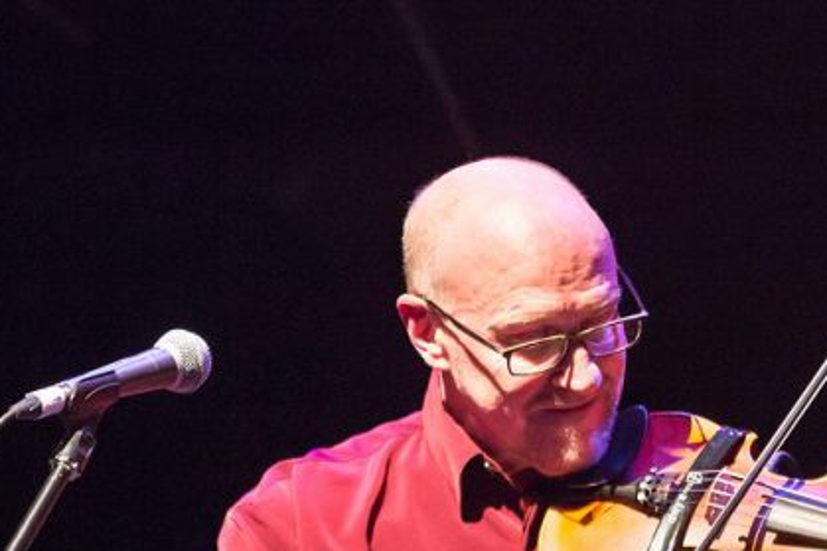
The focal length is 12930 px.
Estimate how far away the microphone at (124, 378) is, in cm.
1067.5
